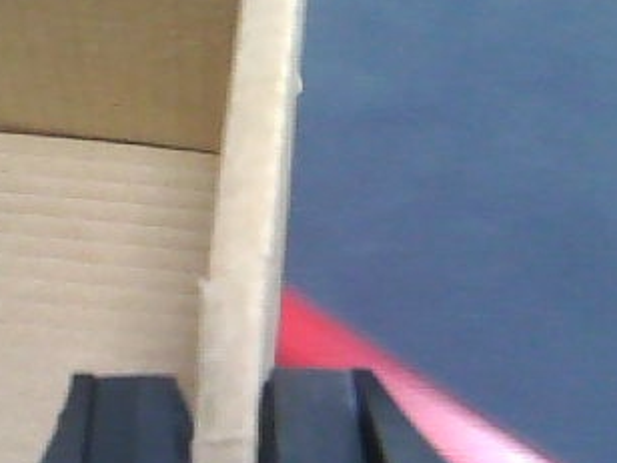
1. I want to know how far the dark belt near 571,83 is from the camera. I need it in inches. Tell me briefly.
Measured from the camera, the dark belt near 571,83 is 26.2 in away.
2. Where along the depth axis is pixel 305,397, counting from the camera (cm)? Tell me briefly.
Along the camera's viewing axis, pixel 305,397 is 10.0 cm out.
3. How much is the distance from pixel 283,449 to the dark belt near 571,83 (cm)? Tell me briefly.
Straight-line distance, pixel 283,449 to the dark belt near 571,83: 61.1 cm.
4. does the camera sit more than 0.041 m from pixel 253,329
yes
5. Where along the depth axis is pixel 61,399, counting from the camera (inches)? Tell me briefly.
Pixel 61,399 sits 11.6 in from the camera.
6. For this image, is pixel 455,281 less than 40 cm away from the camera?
no
